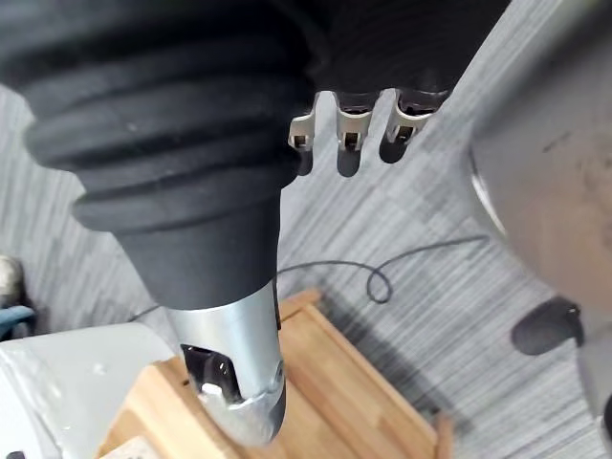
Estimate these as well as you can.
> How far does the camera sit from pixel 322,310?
716 millimetres
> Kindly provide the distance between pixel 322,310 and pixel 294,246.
175 millimetres
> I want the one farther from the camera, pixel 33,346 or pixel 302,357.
Pixel 33,346
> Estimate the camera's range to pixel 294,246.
732 millimetres
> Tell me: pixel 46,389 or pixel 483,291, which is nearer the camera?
Pixel 483,291
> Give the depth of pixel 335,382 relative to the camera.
502 millimetres
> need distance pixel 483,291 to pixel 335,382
331 millimetres
